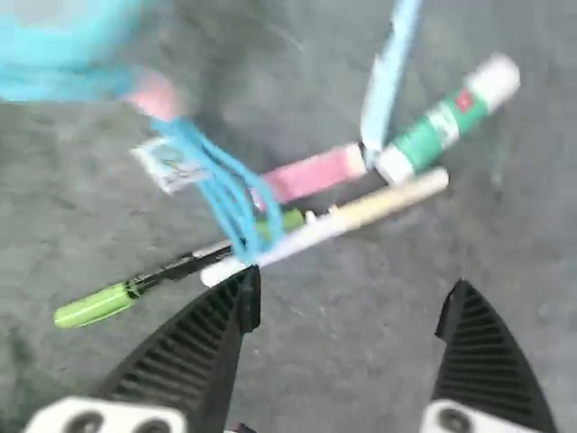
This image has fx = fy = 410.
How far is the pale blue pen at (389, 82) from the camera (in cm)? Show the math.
Physical size ≈ 1.7 cm
Edges: (369, 77), (400, 85)
Size in the image = √((400 − 369)² + (85 − 77)²) = 32 px
Depth = focal length × physical size ÷ size in the image = 410 × 1.7 ÷ 32 = 21.8 cm
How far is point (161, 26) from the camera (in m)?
0.20
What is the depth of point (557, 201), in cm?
23.1
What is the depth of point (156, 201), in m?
0.22
